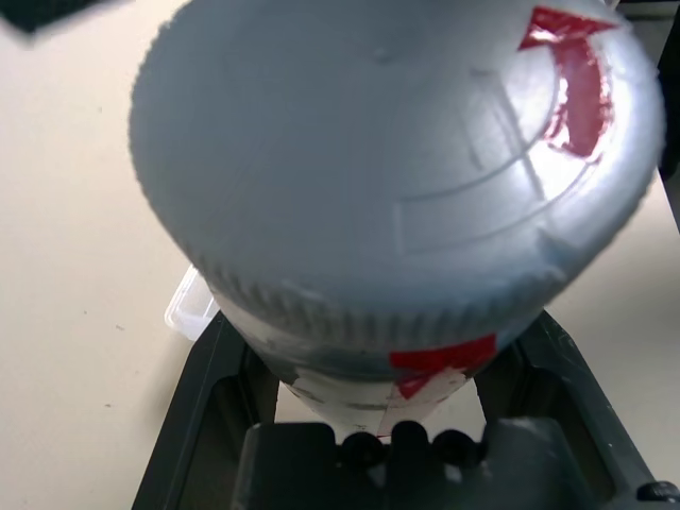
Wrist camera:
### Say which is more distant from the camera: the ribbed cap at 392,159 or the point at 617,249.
The point at 617,249

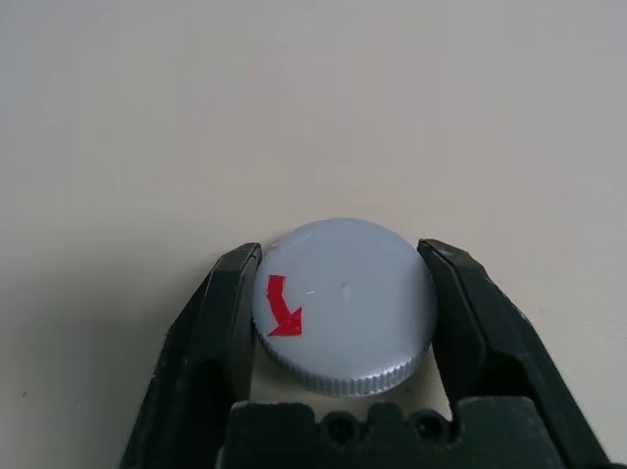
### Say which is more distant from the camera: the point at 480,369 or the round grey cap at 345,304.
The round grey cap at 345,304

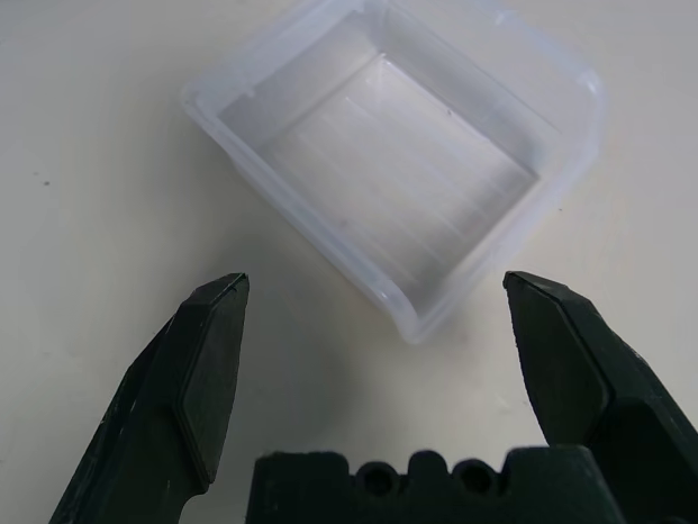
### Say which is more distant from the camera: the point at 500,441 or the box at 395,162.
The box at 395,162

